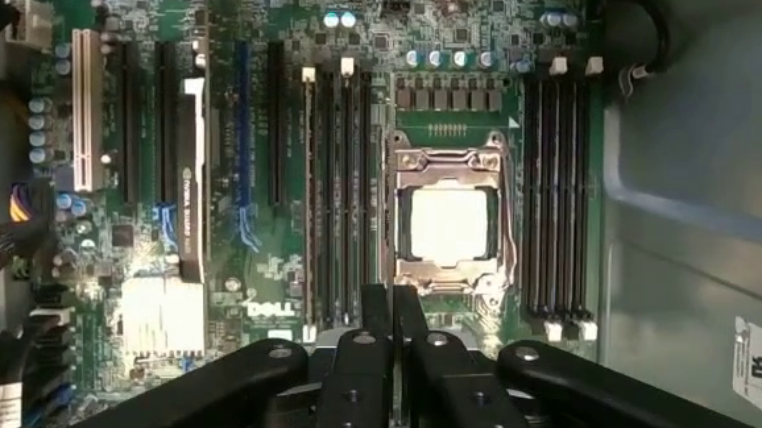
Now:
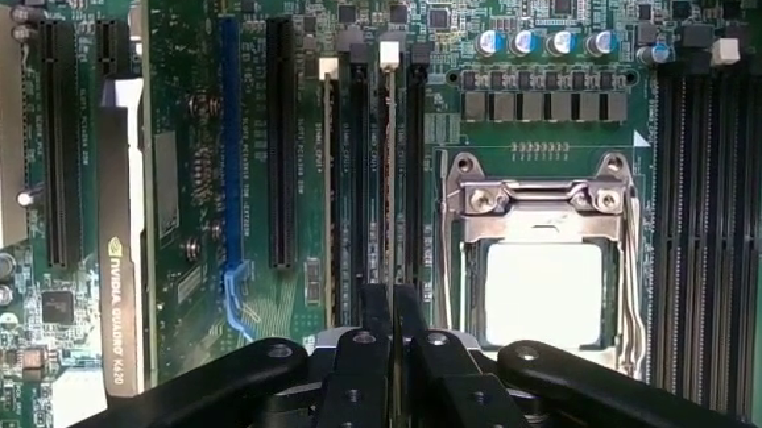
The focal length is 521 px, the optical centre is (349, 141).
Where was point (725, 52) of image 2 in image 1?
[558, 66]
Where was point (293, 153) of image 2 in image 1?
[284, 130]
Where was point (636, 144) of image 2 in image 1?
[510, 125]
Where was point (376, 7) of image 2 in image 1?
[340, 34]
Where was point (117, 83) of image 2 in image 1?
[186, 80]
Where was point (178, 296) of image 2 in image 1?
[219, 208]
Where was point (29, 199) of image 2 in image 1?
[109, 159]
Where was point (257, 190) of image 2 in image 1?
[260, 155]
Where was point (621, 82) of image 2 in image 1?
[500, 85]
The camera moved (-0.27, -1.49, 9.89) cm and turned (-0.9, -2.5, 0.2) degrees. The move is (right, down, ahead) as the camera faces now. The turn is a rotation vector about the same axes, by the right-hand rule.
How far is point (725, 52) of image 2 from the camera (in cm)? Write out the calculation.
Match in image 1: (558, 66)
Lens distortion: small
Without the rotation = (558, 66) rotated by (0.9, 2.5, -0.2) degrees = (585, 55)
Shift in x = 585 − 725 = -140 px
Pixels from centre = 585 − 349 = 236 px
Depth = (focal length × move right − pixels from centre × move ahead) ÷ shift = (521 × (-0.27) − 236 × 9.89) ÷ (-140) = (-140.67 − 2334.04) ÷ (-140) = -2474.71 ÷ (-140) = 17.7 cm
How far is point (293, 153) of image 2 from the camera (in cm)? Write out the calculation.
Match in image 1: (284, 130)
Lens distortion: small
Without the rotation = (284, 130) rotated by (0.9, 2.5, -0.2) degrees = (307, 122)
Shift in y = 122 − 153 = -31 px
Pixels from centre = 122 − 141 = -19 px
Depth = (focal length × move down − pixels from centre × move ahead) ÷ shift = (521 × (-1.49) − (-19) × 9.89) ÷ (-31) = (-776.29 − (-187.91)) ÷ (-31) = -588.38 ÷ (-31) = 19.0 cm
